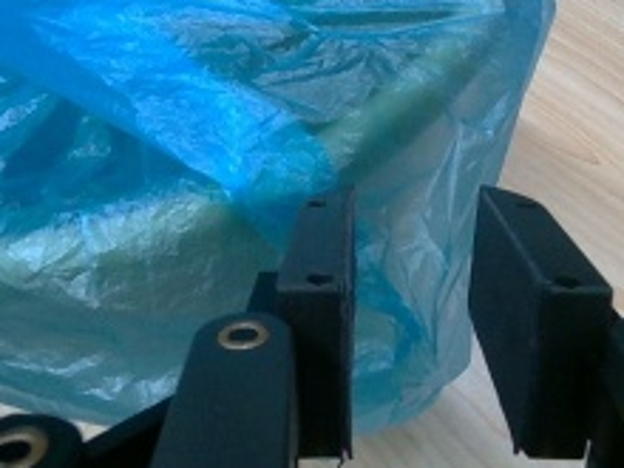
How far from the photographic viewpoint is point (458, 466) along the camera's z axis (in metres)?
0.263

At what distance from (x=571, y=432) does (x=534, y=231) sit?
0.027 meters

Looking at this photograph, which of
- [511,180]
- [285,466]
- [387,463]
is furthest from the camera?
[511,180]

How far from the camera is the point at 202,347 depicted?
0.226ft

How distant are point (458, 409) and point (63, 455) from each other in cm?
24.2

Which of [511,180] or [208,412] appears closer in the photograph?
[208,412]

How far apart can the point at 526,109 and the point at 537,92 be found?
0.017m

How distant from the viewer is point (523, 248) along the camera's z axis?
0.080 metres

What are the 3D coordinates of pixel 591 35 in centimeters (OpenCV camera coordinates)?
(18.9, -13.5, 40.0)

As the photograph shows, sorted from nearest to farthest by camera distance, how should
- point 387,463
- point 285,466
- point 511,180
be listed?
point 285,466 < point 387,463 < point 511,180

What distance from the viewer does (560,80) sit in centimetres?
37.9

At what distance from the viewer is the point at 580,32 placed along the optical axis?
402 millimetres

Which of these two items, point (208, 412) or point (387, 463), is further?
point (387, 463)

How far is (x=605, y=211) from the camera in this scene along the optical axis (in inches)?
12.81

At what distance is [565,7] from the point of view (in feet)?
1.368

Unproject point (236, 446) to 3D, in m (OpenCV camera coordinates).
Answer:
(-0.007, 0.019, 0.056)

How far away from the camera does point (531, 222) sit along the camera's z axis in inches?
3.47

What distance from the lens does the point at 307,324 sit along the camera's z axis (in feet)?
0.242

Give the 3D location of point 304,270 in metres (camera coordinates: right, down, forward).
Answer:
(-0.001, 0.004, 0.076)

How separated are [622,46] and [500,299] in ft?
1.244

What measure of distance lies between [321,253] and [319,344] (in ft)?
0.040
